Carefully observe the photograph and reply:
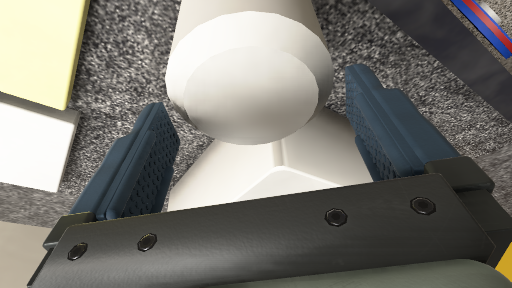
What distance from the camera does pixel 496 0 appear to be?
1.394 meters

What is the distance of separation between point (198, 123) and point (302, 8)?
3.14 inches

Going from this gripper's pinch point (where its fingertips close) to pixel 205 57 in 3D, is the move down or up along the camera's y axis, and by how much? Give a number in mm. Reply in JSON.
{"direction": "up", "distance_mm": 18}

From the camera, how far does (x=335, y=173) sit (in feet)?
1.106

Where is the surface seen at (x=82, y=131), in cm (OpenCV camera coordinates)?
(-26.9, -1.9, 43.8)

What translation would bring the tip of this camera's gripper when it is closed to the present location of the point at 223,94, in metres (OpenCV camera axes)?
(-0.016, -0.005, -0.011)

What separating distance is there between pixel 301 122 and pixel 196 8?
0.080 metres

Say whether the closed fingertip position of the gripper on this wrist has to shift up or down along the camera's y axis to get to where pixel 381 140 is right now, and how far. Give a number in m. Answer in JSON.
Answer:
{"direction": "down", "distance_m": 0.019}

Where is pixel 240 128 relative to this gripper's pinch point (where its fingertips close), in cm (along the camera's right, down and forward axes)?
(-0.9, 1.1, 1.0)

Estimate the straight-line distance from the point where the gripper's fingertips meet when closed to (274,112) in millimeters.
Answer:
11

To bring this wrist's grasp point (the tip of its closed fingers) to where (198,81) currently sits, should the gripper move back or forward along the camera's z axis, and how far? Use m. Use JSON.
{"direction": "back", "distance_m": 0.018}

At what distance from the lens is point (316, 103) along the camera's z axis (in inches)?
5.89

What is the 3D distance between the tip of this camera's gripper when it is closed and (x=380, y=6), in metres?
0.212

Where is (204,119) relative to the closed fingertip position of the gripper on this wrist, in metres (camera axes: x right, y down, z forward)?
(-0.028, 0.006, 0.003)

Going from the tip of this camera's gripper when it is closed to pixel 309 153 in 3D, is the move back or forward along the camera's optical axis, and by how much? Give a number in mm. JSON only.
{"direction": "forward", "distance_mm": 176}

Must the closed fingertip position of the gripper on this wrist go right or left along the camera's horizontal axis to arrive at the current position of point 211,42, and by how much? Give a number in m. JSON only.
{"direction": "left", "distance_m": 0.019}

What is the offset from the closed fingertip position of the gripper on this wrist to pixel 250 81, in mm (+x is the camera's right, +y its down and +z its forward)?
(-2, -10, -17)

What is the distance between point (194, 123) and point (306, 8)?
0.275 feet

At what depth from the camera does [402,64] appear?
1.210 ft

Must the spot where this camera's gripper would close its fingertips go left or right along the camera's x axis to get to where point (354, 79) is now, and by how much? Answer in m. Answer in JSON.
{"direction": "right", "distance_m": 0.044}
